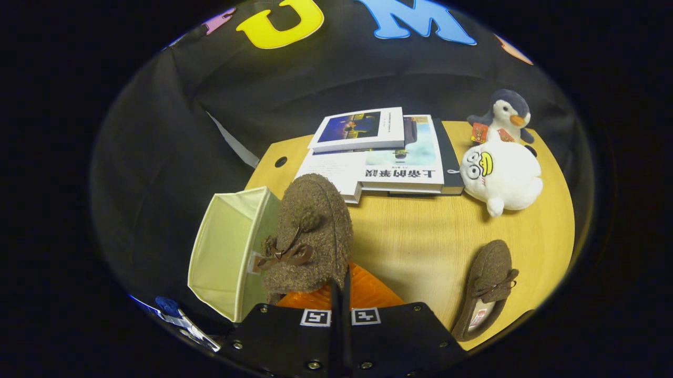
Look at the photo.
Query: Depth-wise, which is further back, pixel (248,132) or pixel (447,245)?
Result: pixel (248,132)
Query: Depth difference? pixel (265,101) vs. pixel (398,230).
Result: 24.7 cm
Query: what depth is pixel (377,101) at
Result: 51.6 cm
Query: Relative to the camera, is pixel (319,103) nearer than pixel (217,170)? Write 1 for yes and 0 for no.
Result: 1
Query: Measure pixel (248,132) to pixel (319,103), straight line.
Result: 44.6 cm
